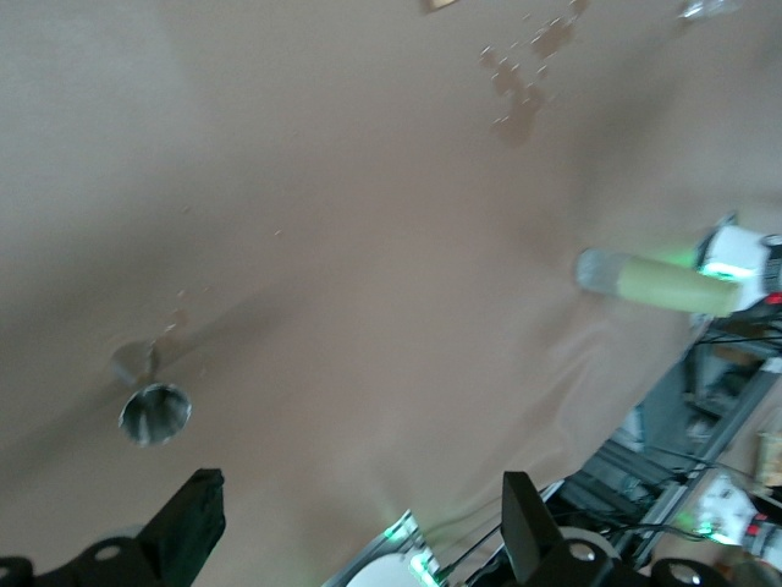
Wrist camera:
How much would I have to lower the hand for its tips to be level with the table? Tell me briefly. I'd estimate 35.3 centimetres.
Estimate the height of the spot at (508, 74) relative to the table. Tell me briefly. Its height is 0.0 centimetres.
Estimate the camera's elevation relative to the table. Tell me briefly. It's 47.4 centimetres up.
